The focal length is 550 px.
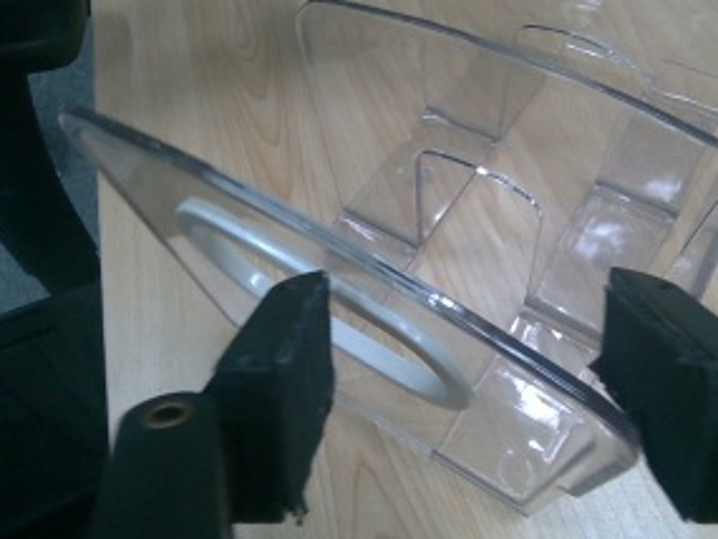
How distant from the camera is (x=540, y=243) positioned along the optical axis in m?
0.26

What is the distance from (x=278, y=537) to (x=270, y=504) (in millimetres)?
155

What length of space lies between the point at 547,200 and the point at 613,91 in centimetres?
8.0

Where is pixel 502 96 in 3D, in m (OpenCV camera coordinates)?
(0.082, -0.099, 0.307)

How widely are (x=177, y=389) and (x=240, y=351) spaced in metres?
0.19

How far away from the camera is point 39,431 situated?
0.33 meters

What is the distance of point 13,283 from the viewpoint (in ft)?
3.55

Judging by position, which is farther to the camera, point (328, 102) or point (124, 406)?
point (328, 102)

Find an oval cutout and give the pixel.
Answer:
(303,265)

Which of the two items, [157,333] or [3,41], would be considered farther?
[3,41]

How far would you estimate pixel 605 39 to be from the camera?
319 mm

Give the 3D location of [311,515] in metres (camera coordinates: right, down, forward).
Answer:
(-0.018, 0.095, 0.212)

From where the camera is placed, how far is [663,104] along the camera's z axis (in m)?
0.29

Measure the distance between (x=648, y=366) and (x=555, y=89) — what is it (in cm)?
26.5

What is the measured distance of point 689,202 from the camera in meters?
0.25

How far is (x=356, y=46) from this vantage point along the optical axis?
1.138 ft

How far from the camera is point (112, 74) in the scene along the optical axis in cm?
36.6

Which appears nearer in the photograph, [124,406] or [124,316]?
[124,406]
